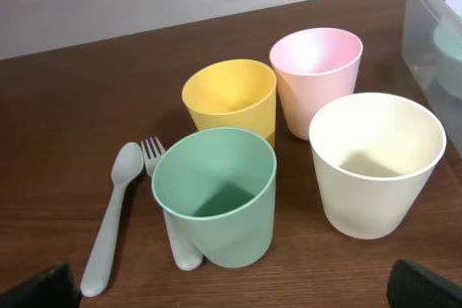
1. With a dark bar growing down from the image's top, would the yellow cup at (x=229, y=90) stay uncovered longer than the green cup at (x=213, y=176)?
No.
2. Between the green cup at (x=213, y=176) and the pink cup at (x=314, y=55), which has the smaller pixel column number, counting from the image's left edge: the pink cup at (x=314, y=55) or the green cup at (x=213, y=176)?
The green cup.
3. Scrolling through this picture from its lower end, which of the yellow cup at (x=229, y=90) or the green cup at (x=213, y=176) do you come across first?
The green cup.
